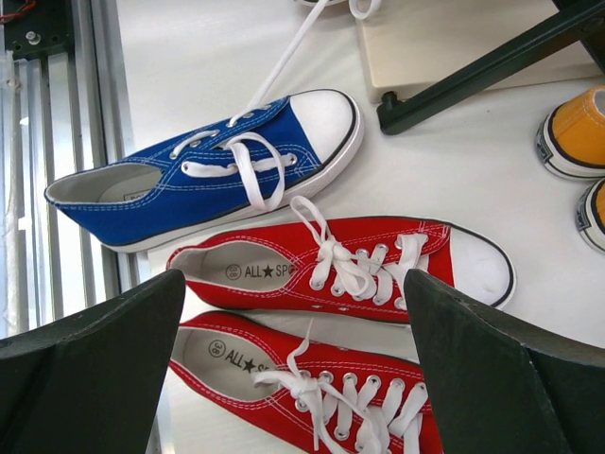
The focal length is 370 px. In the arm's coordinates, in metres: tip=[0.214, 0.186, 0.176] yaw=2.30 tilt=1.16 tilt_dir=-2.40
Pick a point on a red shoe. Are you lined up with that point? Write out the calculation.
Red shoe: at (318, 265)
Where the gripper would land if it went straight down: (301, 304)
Gap right in the picture ≈ 0.011 m
Gap up in the picture ≈ 0.023 m
Picture right, in the arm's axes = (cos(yaw), sin(yaw)) = (cos(2.30), sin(2.30)) = (-0.666, 0.746)
Picture up, in the arm's axes = (-sin(yaw), cos(yaw)) = (-0.746, -0.666)
Move = gap right × picture right + gap up × picture up = 0.011 × (-0.666, 0.746) + 0.023 × (-0.746, -0.666) = (-0.024, -0.007) m
Goal = tip + move = (0.214, 0.186) + (-0.024, -0.007) = (0.190, 0.179) m
Length of the move = √((-0.024)² + (-0.007)²) = 0.025 m
Lined up (within 0.02 m)? 0.025 ≥ 0.02, so no
